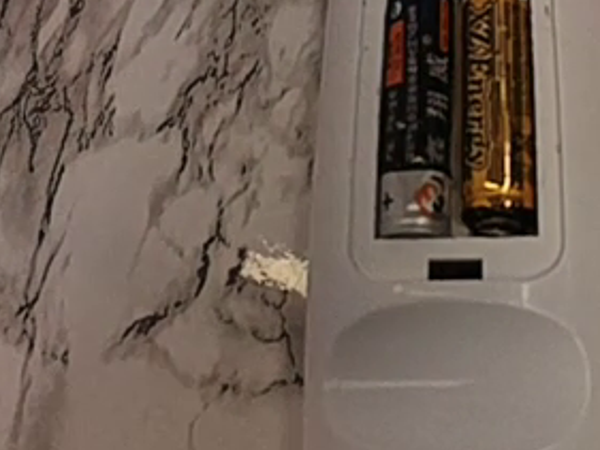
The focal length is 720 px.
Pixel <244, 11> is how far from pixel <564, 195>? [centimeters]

about 7.7 cm

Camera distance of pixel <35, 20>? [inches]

about 6.4 in

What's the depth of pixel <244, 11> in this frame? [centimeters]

about 13.9 cm

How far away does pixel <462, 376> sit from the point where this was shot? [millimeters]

about 85 mm

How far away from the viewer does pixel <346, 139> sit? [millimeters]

about 101 mm

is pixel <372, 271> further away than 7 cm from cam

yes

